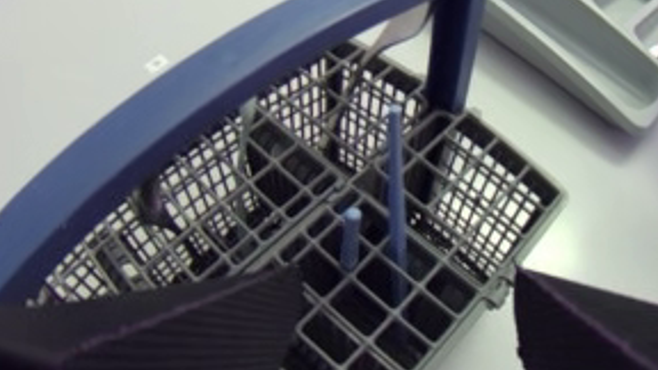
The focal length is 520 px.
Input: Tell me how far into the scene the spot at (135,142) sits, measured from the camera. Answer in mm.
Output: around 103 millimetres
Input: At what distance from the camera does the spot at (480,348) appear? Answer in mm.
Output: around 291 millimetres
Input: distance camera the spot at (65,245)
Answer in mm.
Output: around 99 millimetres
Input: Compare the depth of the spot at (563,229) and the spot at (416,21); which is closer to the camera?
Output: the spot at (416,21)
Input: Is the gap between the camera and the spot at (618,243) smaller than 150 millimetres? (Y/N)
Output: N
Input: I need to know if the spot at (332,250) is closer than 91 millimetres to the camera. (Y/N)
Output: N
